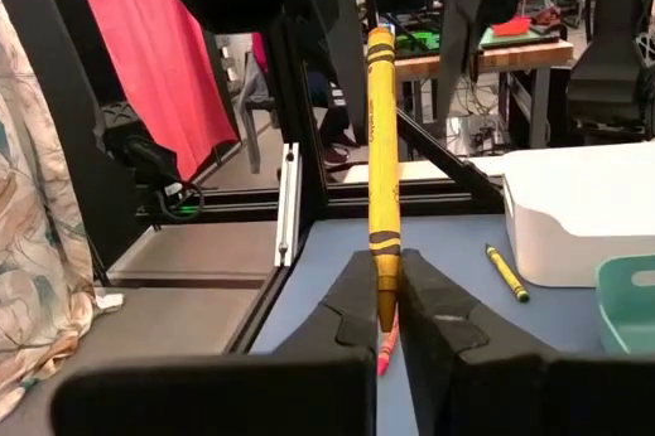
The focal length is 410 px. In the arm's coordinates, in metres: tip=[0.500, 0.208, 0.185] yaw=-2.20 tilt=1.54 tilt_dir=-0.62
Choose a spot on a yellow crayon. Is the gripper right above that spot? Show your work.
Yellow crayon: at (383, 154)
Spot straight below the gripper: (385, 277)
Offset right in the picture: about 0.004 m
Offset up in the picture: about 0.018 m
Picture right, in the arm's axes = (cos(yaw), sin(yaw)) = (cos(-2.20), sin(-2.20)) = (-0.589, -0.808)
Picture up, in the arm's axes = (-sin(yaw), cos(yaw)) = (0.808, -0.589)
Move = offset right * picture right + offset up * picture up = 0.004 * (-0.589, -0.808) + 0.018 * (0.808, -0.589) = (0.012, -0.014) m
Target = tip + move = (0.500, 0.208) + (0.012, -0.014) = (0.512, 0.194) m
Length of the move = sqrt(0.012^2 + (-0.014)^2) = 0.018 m
Lined up (within 0.02 m)? 0.018 < 0.02, so yes
